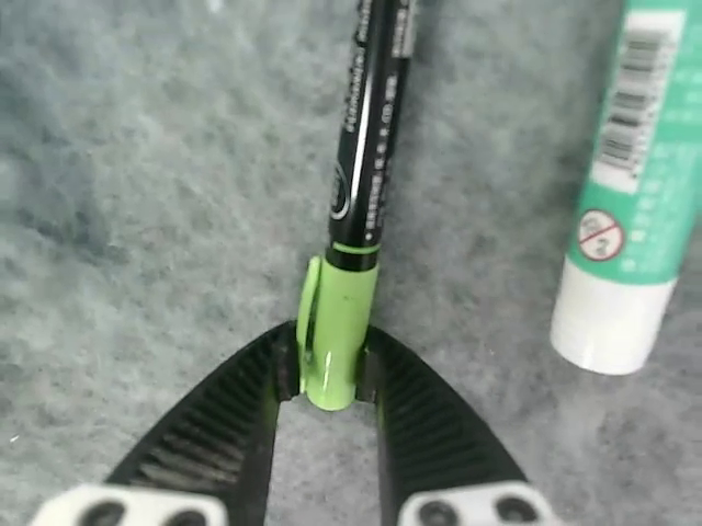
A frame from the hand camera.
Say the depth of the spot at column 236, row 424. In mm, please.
92 millimetres

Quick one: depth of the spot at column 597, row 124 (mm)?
101 millimetres

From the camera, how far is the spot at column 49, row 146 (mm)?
106 millimetres

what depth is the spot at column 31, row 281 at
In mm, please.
121 millimetres

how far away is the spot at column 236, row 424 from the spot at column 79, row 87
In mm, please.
75 millimetres

